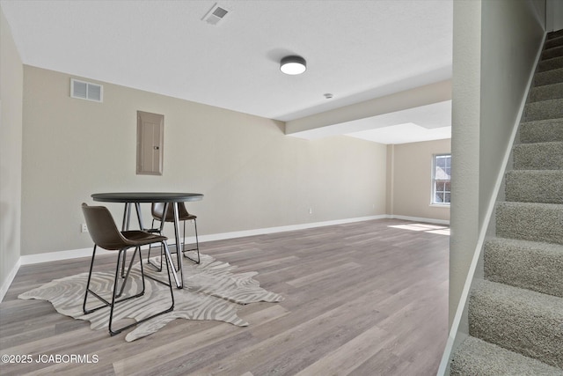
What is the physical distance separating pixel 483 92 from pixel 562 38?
2230 mm

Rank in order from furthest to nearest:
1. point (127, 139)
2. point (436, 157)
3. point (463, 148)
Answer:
point (436, 157)
point (127, 139)
point (463, 148)

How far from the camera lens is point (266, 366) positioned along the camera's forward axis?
151cm

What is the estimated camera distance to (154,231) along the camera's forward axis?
10.4ft

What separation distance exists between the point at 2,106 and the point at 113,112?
1685 mm

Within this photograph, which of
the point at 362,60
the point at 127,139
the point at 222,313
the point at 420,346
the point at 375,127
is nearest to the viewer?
the point at 420,346

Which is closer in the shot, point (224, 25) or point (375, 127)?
point (224, 25)

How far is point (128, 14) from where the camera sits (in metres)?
2.30

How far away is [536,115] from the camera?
6.10 ft

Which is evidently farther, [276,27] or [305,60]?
[305,60]

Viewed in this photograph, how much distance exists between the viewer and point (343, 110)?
4.77 metres

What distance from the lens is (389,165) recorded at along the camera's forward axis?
893 centimetres

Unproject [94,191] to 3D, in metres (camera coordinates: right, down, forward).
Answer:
(-2.65, 0.05, 3.77)

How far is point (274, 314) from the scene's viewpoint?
2.12 m

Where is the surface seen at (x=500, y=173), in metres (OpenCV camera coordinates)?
(1.21, -0.08, 1.48)

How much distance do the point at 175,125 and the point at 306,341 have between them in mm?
3903

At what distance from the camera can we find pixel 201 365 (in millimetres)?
1511

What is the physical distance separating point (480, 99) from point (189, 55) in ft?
9.39

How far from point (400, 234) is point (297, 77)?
4.07m

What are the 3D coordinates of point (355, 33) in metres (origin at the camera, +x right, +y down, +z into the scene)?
(0.70, -1.46, 2.52)

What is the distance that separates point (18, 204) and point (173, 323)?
269 cm

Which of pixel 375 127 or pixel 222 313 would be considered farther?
pixel 375 127

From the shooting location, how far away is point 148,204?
415 centimetres
